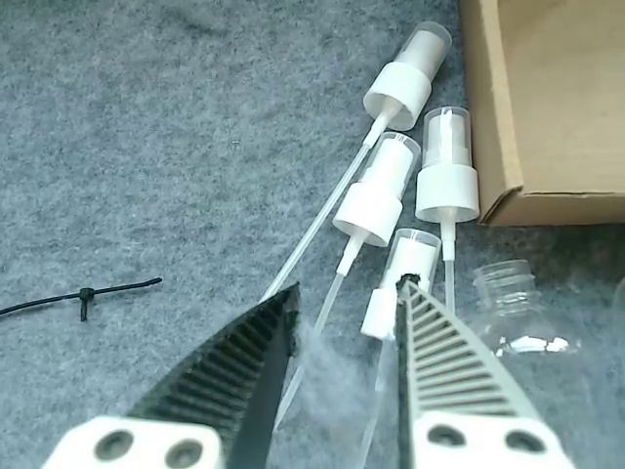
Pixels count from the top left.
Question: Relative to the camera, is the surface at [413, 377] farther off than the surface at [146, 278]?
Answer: no

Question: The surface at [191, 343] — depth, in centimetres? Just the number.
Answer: 18.0

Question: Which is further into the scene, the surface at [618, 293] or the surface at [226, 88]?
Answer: surface at [226, 88]

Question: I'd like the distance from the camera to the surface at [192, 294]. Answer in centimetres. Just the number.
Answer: 18.5

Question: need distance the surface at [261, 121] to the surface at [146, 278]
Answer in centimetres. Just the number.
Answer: 8.5

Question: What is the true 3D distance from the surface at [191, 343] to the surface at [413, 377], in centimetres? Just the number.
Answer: 11.3

